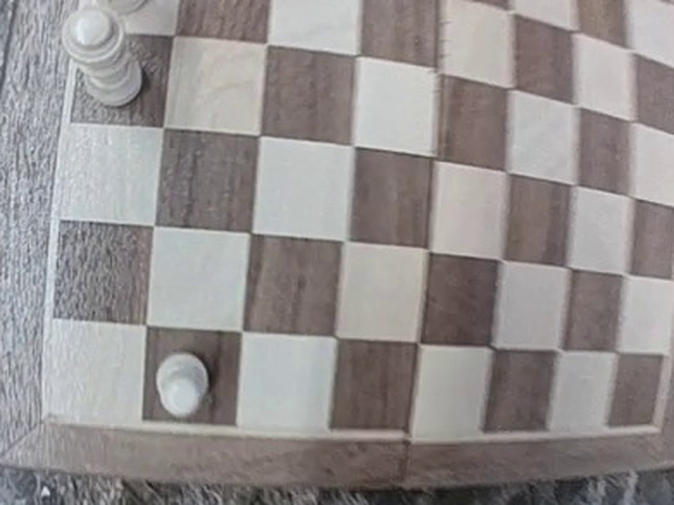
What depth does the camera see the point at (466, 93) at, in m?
About 0.197 meters
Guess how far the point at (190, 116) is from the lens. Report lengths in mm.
About 175 millimeters
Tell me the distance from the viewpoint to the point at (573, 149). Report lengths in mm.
About 209 millimeters
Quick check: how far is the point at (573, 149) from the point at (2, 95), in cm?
About 19.9 centimeters
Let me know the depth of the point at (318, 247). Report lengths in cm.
About 18.5 centimeters
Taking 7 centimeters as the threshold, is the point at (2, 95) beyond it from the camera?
Yes
